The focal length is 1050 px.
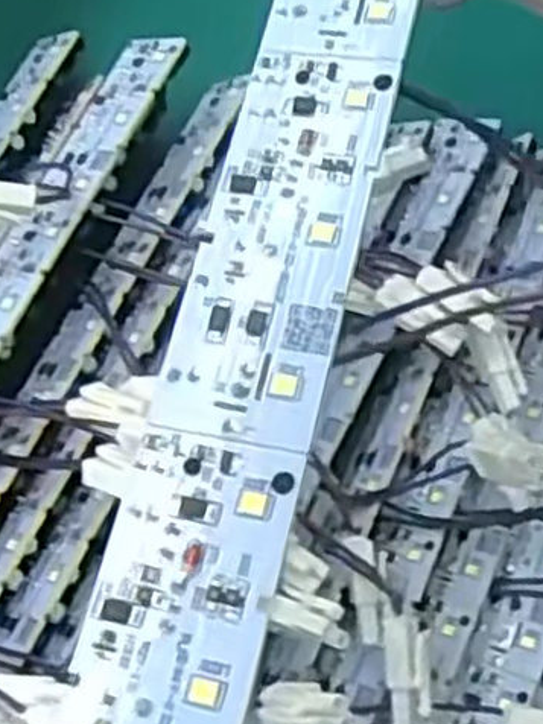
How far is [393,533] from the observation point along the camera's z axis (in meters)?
0.286

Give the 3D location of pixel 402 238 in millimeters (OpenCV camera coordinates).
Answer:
(40, -38, 316)

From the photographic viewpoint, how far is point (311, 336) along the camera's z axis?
14.7 cm

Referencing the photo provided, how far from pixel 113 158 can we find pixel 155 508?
0.178m

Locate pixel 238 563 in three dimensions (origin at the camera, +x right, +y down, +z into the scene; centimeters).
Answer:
(-0.4, 2.6, 13.7)

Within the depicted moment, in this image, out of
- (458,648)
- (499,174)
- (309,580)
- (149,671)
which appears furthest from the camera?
(499,174)

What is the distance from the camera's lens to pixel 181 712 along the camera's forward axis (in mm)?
132

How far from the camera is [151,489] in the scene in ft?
0.470

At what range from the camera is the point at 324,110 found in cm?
16.1

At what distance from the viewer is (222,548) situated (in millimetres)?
138

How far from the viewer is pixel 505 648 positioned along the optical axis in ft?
0.913

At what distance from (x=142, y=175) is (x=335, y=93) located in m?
0.180

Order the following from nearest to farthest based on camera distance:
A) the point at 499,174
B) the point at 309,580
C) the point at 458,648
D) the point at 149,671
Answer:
1. the point at 149,671
2. the point at 309,580
3. the point at 458,648
4. the point at 499,174

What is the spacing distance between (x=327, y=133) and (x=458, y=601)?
0.159 m

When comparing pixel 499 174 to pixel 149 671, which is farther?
pixel 499 174

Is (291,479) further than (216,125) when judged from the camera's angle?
No

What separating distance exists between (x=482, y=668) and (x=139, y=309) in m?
0.136

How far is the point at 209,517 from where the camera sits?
0.460ft

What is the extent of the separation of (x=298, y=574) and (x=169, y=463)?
10.6cm

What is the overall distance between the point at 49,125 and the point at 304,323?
21.3cm

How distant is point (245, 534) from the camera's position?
0.454 feet

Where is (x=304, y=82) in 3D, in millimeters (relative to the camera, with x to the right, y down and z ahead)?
(5, -44, 163)
